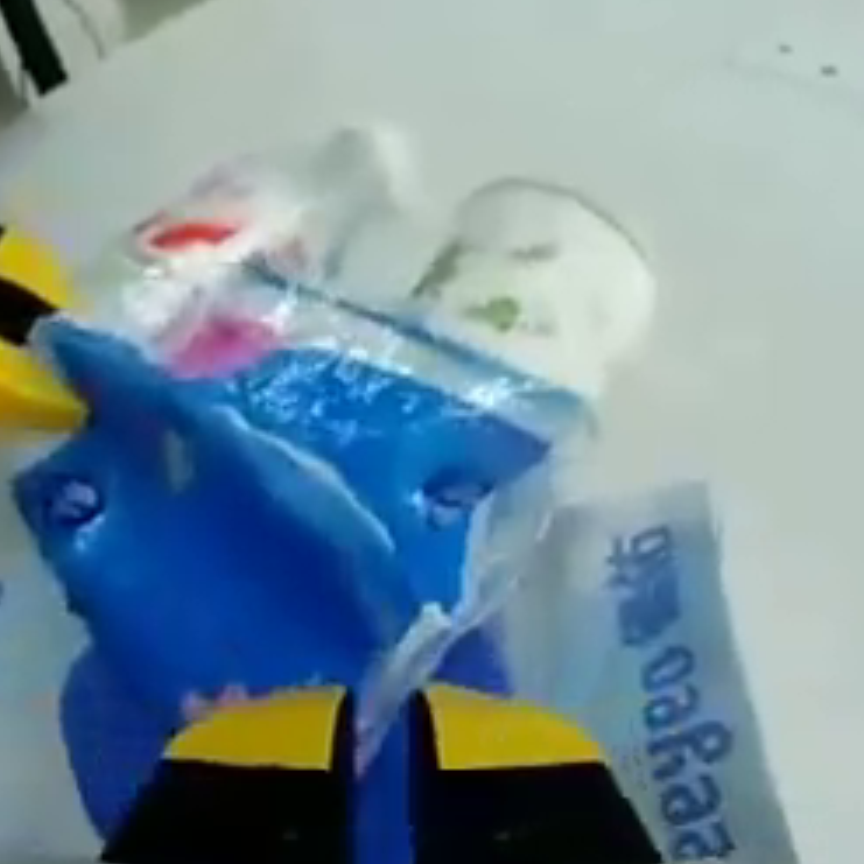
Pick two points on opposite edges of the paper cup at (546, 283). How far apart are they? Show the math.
Physical size: about 5.9 cm
Endpoints: (453, 237), (644, 332)
Size in the image = sqrt((644 - 453)^2 + (332 - 237)^2) = 213 px
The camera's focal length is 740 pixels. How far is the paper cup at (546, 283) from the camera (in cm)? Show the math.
Depth = focal length * physical size / size in the image = 740 * 5.9 / 213 = 20.5 cm
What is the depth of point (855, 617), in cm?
16.0
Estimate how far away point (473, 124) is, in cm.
36.0
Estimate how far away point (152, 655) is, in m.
0.15
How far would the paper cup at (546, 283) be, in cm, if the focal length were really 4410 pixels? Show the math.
Depth = focal length * physical size / size in the image = 4410 * 5.9 / 213 = 122.2 cm
